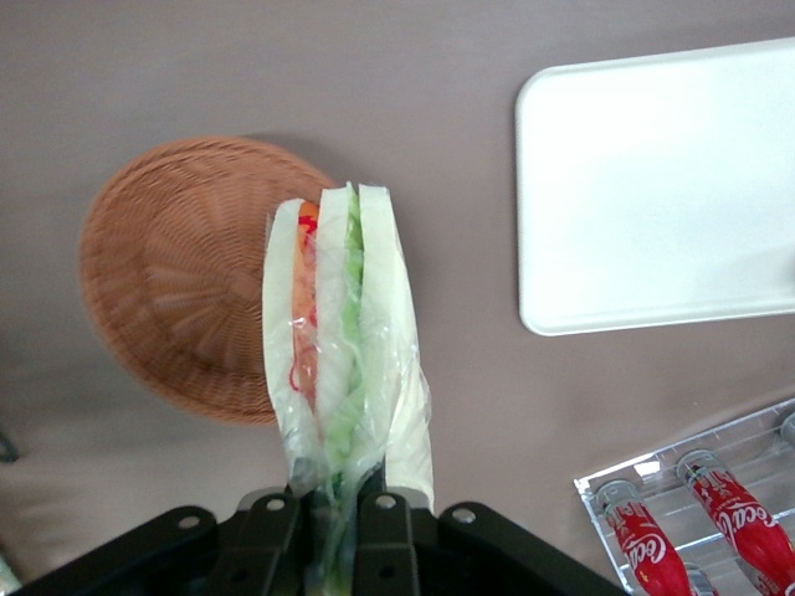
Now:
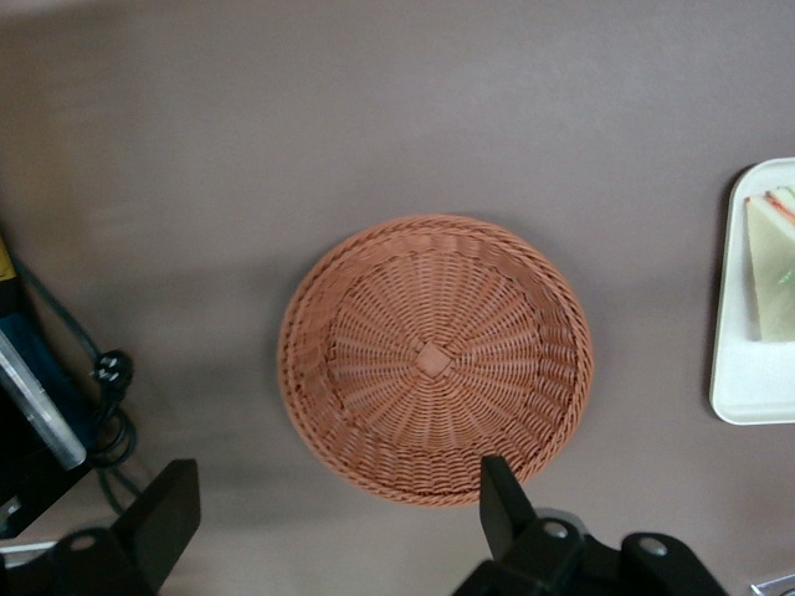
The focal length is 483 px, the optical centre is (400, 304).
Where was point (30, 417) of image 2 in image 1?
out of view
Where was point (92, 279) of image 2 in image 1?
out of view
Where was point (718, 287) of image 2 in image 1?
[518, 201]
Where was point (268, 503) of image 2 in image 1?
[123, 431]
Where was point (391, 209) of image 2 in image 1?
[181, 135]
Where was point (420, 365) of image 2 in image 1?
[234, 291]
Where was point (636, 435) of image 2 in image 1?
[457, 349]
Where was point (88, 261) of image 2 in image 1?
out of view
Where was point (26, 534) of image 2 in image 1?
out of view
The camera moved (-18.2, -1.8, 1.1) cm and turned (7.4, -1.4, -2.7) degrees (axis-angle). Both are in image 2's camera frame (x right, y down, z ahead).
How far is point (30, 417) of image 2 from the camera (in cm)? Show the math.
Same point in image 1: out of view, so can't triangulate
Depth ≈ 43.0 cm
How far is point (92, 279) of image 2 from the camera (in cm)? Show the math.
Same point in image 1: out of view, so can't triangulate
Depth ≈ 50.0 cm
